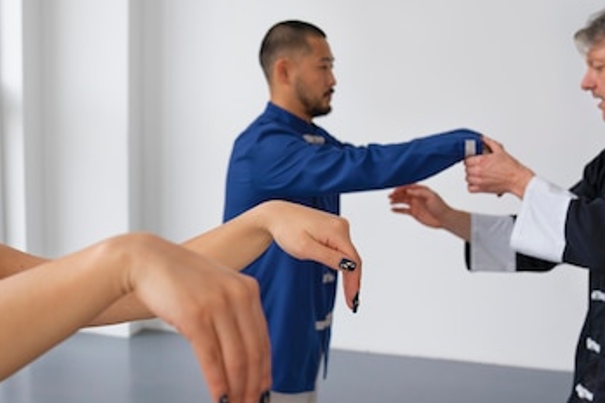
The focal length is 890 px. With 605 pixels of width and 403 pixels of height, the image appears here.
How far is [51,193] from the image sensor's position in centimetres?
550

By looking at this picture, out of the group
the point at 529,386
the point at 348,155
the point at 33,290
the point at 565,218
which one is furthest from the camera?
the point at 529,386

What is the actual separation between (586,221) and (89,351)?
369cm

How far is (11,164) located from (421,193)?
3.39 metres

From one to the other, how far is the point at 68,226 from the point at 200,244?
4.55 meters

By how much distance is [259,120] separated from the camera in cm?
270

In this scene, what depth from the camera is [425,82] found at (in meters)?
5.11

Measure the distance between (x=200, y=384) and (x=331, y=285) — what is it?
2.02 m

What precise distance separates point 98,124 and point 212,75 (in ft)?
2.51

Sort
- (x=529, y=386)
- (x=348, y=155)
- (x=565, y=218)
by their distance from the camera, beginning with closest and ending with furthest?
(x=565, y=218), (x=348, y=155), (x=529, y=386)

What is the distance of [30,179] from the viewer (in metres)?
5.38

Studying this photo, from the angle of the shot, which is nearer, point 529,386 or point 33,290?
point 33,290

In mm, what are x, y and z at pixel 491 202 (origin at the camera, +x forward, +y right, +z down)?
(5025, 1044, 7)

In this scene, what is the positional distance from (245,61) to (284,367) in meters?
3.14

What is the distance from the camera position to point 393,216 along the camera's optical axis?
206 inches

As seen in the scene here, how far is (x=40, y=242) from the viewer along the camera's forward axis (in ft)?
18.1

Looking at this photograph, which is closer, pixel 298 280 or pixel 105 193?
pixel 298 280

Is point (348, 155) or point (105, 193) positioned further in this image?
point (105, 193)

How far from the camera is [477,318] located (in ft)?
16.8

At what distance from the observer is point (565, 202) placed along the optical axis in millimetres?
2134

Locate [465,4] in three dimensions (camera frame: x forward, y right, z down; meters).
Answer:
(5.01, 0.89, -1.09)

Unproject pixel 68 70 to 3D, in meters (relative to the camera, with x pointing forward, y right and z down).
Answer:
(5.40, -1.44, -0.81)

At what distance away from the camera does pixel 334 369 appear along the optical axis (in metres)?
4.93
